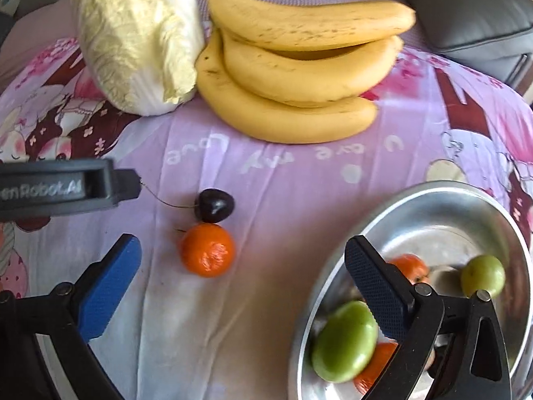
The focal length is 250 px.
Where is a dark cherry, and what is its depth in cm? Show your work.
Pixel: (212, 205)
Edge pixels: (194, 205), (234, 205)
Size in pixels = 234 - 194 = 40 px
Actual size ~ 2.9 cm
Distance = focal length * actual size / size in pixels = 250 * 2.9 / 40 = 18.1 cm
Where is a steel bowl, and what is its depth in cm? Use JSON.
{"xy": [442, 222], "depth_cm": 15.2}
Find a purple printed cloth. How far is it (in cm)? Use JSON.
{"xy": [183, 337], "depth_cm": 14.2}
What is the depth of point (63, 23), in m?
0.559
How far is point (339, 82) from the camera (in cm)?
17.5
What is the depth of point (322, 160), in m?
0.203
